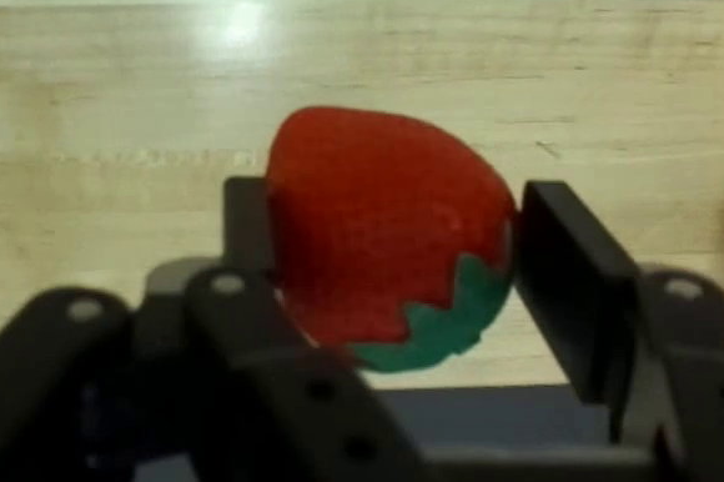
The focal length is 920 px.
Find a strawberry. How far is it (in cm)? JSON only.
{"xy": [392, 209], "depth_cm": 14.7}
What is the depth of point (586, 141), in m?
0.302
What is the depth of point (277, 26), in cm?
27.1
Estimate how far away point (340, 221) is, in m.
0.147
